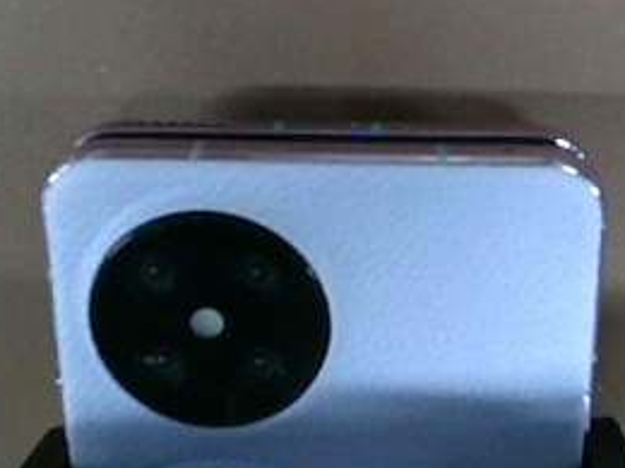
Can you see the phone?

Yes.

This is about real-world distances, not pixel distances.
Find the distance between the spot at (135, 150) and the spot at (198, 68). A rough figure will do.

3 cm.

How far from the spot at (592, 90) is the spot at (167, 354)? A rough figure will do.

7 cm.

